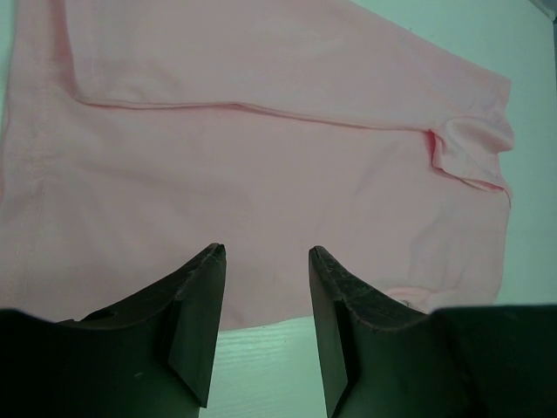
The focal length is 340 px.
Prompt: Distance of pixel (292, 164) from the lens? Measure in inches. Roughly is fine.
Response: 12 in

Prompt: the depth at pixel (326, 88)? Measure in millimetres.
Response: 327 mm

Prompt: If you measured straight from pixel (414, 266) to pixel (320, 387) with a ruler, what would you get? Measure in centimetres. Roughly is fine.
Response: 17 cm

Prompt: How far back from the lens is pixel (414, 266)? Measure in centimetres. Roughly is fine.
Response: 37 cm

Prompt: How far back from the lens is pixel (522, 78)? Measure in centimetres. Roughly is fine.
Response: 58 cm

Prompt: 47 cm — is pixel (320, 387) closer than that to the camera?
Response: yes

